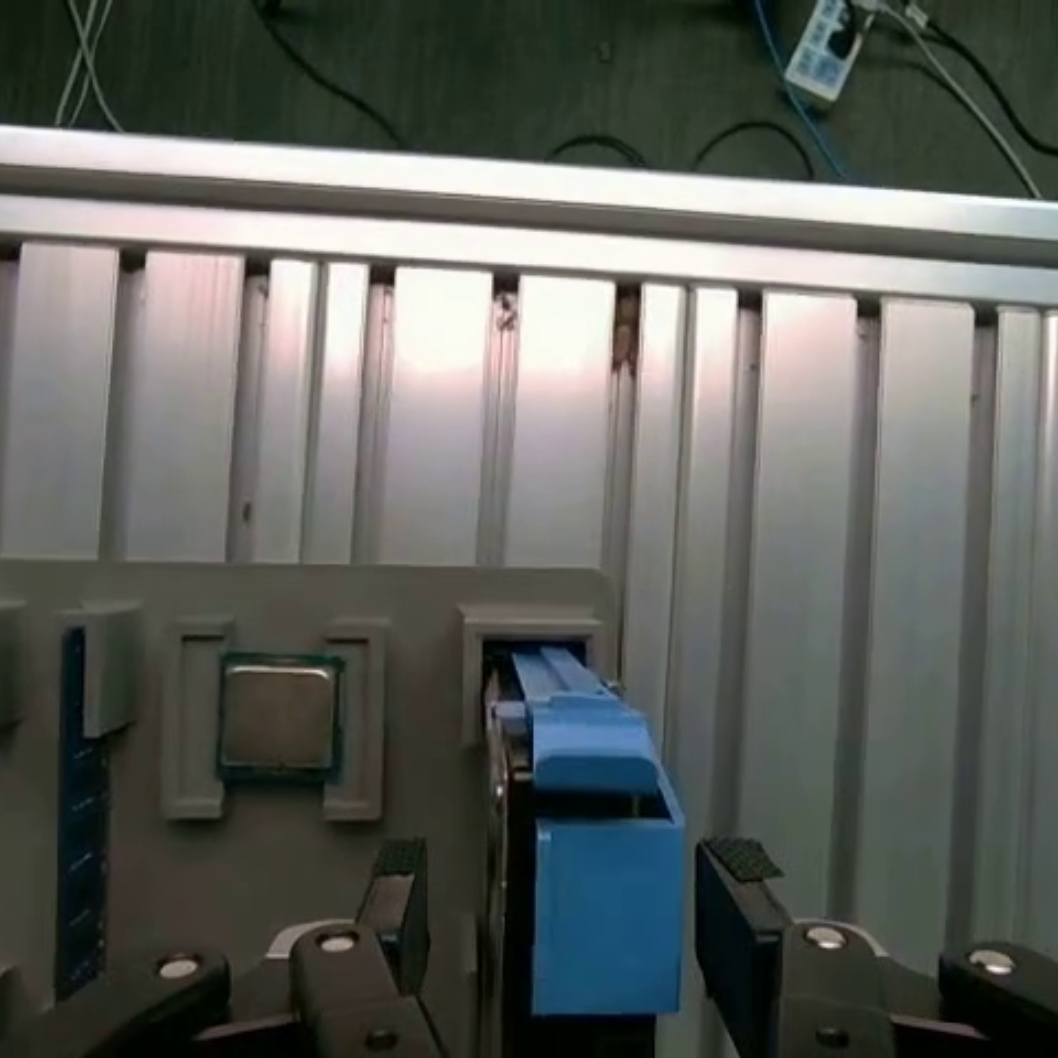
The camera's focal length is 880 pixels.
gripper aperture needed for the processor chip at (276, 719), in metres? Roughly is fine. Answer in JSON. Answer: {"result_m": 0.04}
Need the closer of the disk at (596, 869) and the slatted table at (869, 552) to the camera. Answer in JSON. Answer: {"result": "disk"}
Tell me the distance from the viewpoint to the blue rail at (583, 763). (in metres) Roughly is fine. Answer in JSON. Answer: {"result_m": 0.12}
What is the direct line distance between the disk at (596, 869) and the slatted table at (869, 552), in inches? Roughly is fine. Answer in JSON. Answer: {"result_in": 8}
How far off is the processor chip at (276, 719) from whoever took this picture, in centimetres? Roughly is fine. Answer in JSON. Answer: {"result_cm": 26}
